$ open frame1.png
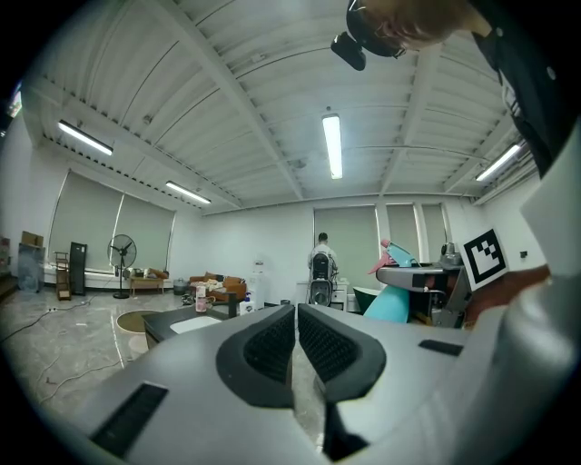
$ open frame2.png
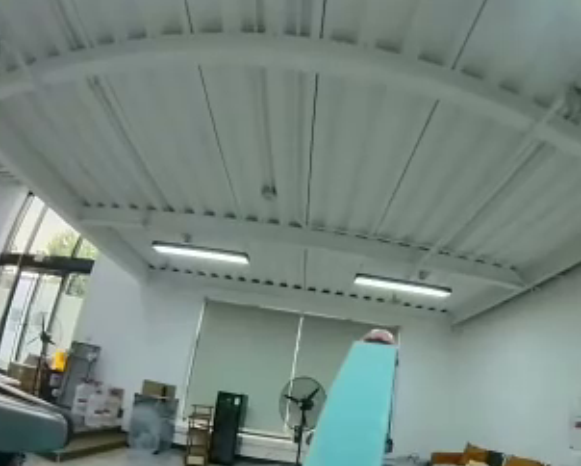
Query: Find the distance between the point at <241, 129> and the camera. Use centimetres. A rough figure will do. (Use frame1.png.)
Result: 156
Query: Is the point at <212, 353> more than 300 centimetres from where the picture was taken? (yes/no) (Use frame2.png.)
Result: yes
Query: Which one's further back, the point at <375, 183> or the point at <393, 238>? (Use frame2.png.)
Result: point at <393, 238>
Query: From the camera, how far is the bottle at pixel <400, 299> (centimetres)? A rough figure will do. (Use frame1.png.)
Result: 17
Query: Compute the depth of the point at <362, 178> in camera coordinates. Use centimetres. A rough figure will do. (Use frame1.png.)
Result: 260
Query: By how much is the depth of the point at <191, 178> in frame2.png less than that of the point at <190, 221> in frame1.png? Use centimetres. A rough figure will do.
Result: 129
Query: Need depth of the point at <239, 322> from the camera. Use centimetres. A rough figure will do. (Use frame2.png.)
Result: 470
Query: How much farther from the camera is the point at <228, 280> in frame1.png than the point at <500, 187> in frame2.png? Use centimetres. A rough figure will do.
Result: 153
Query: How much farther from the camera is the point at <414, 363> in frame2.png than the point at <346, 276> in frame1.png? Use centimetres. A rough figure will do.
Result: 118
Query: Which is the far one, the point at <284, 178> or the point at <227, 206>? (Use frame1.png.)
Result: point at <227, 206>
